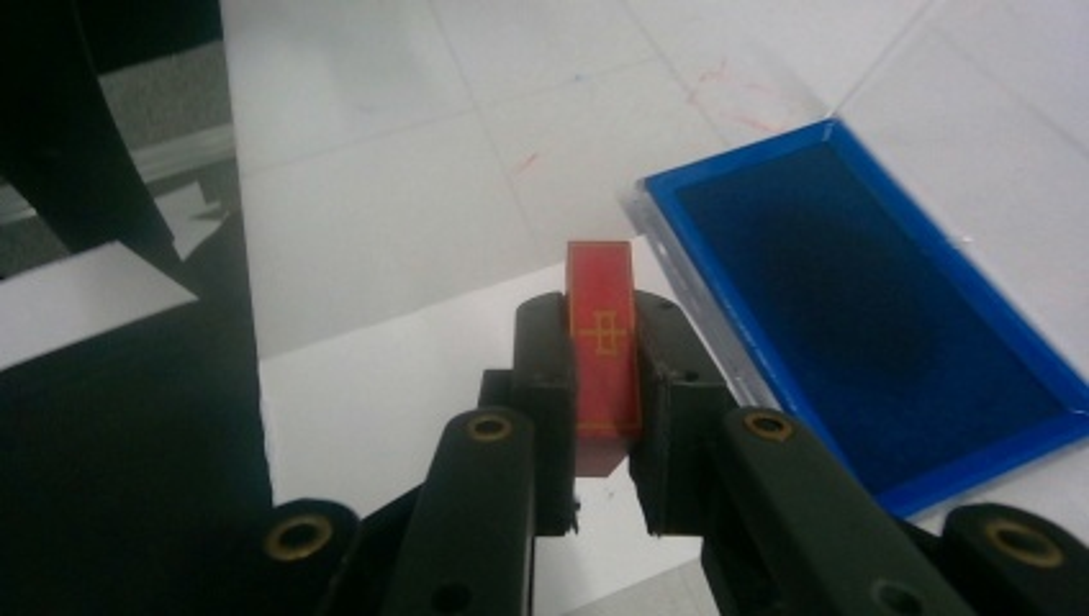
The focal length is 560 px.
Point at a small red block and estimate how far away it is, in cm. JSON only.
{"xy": [604, 337], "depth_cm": 9.1}
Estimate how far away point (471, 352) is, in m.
0.193
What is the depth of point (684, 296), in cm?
19.7
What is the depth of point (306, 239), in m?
0.220
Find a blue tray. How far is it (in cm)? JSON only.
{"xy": [874, 319], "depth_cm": 17.5}
